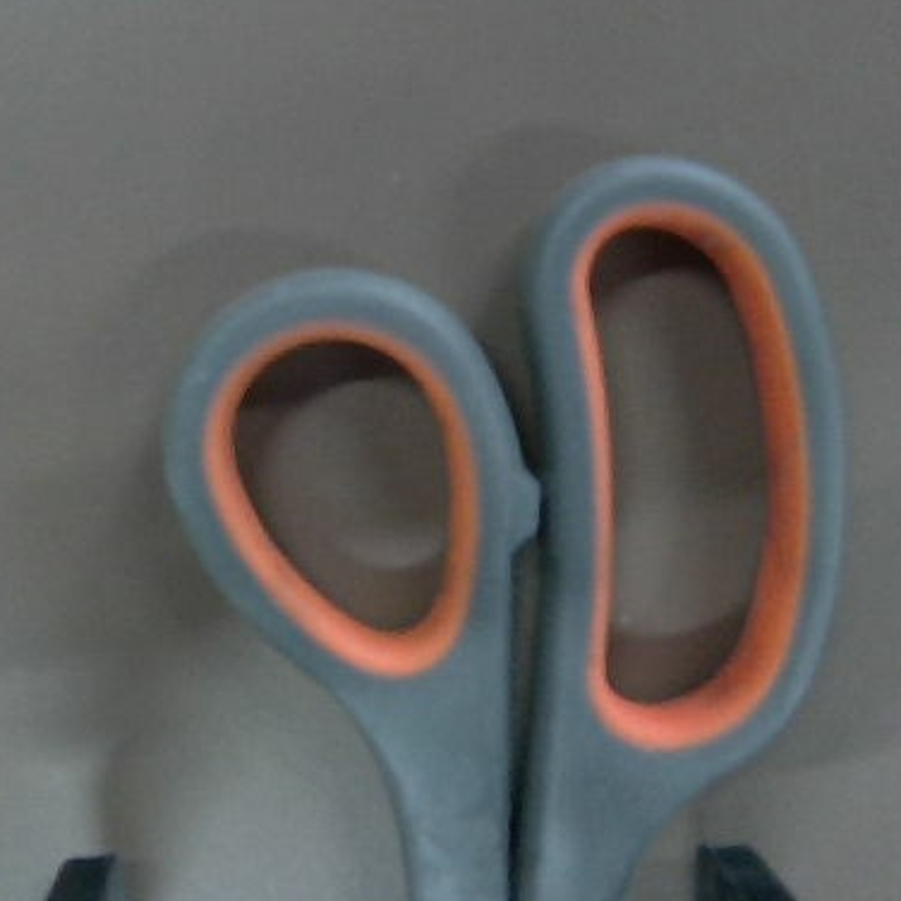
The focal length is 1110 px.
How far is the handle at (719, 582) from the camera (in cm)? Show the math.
Physical size ≈ 3.7 cm
Edge pixels: (542, 579), (835, 584)
Apparent size = √((835 - 542)² + (584 - 579)²) = 293 px
Distance = focal length · physical size / apparent size = 1110 · 3.7 / 293 = 14.0 cm
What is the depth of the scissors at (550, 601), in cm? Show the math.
Physical size ≈ 6.8 cm
Edge pixels: (342, 701), (840, 463)
Apparent size = √((840 - 342)² + (701 - 463)²) = 552 px
Distance = focal length · physical size / apparent size = 1110 · 6.8 / 552 = 13.7 cm
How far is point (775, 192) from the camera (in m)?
0.131
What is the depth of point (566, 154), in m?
0.131
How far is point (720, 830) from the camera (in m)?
0.147
